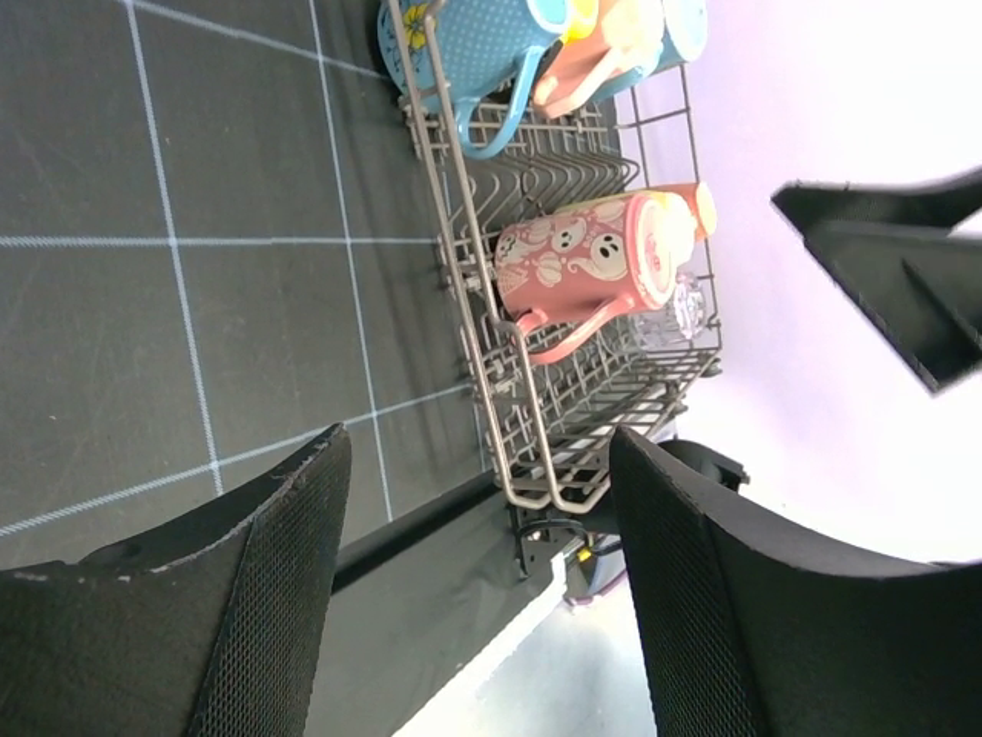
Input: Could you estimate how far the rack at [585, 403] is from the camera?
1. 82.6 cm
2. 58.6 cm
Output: 2. 58.6 cm
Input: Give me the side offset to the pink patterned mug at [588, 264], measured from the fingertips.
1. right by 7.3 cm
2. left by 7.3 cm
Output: 1. right by 7.3 cm
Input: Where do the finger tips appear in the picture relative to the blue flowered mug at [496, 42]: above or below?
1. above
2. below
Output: 2. below
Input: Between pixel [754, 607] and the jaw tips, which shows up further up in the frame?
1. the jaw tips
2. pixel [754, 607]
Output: 1. the jaw tips
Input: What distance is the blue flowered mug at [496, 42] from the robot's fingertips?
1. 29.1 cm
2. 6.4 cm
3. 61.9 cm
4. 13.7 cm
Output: 1. 29.1 cm
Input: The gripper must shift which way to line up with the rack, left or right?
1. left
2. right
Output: 2. right
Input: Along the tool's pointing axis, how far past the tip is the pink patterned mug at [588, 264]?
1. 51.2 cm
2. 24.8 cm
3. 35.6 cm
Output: 2. 24.8 cm
